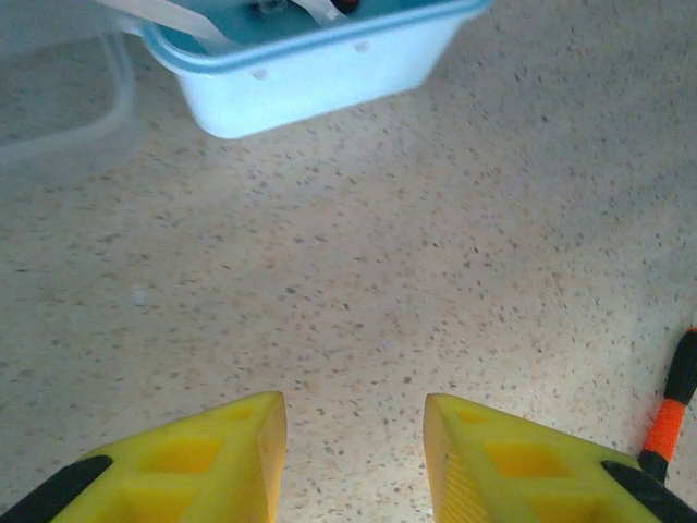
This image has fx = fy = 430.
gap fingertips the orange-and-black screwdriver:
9.0 inches.
